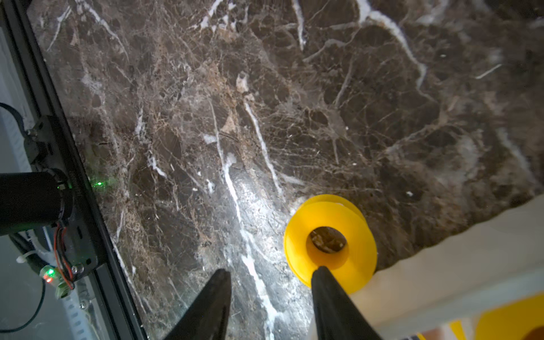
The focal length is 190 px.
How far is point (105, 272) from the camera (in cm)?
23.4
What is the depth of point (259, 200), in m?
0.165
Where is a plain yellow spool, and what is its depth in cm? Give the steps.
Position in the image: (325, 210)
Edge pixels: (284, 234), (376, 250)
Size in pixels = √((376 - 284)² + (250 - 234)²) = 93 px
Physical size ≈ 5.6 cm
Depth = focal length · physical size / size in pixels = 190 · 5.6 / 93 = 11.4 cm
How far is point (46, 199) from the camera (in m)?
0.221
